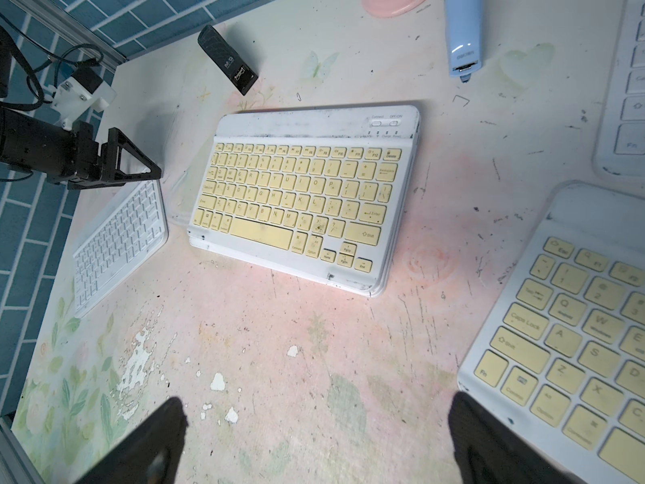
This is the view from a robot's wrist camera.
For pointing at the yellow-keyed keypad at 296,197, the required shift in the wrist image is up.
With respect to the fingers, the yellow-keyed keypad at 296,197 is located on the left.
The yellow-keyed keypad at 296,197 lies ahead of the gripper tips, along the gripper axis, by 20.0 cm.
